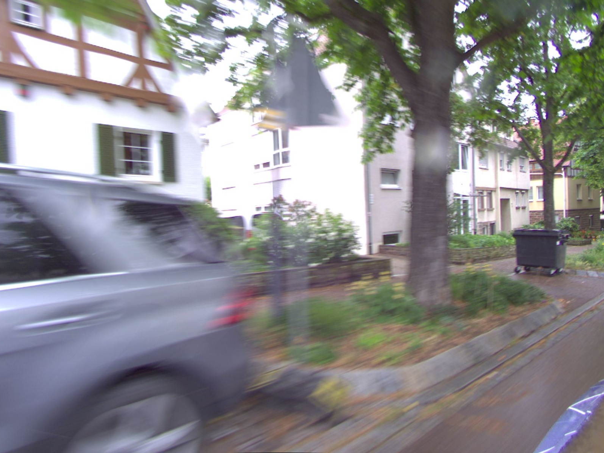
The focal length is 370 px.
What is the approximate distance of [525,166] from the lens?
102 feet

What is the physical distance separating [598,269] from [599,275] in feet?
0.73

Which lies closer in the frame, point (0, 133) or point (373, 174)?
point (0, 133)

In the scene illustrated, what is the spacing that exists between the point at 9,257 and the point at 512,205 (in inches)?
1246

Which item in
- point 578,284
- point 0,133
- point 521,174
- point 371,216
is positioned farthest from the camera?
point 521,174

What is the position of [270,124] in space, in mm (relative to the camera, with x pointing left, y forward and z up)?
(254, 3032, 803)

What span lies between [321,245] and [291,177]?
10013 mm

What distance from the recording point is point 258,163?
2162 centimetres

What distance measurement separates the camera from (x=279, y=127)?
3024 millimetres

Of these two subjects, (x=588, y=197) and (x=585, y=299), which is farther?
(x=588, y=197)

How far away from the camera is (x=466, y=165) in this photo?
22.2 metres

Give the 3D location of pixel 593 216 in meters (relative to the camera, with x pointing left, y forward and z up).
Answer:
(-27.47, 37.15, 0.97)

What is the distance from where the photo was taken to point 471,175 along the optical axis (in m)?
22.0

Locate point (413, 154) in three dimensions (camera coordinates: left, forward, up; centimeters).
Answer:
(-168, 576, 105)

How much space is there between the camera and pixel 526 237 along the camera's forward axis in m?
11.6

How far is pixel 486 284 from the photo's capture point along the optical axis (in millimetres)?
6307

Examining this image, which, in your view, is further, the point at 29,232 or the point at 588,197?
the point at 588,197

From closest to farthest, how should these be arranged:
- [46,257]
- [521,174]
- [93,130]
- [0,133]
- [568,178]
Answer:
[46,257] → [0,133] → [93,130] → [521,174] → [568,178]

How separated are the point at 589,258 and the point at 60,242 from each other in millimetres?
15195

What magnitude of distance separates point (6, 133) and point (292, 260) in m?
7.01

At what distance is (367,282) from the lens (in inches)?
369

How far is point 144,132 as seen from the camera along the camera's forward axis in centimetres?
961

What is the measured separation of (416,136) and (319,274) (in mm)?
4088
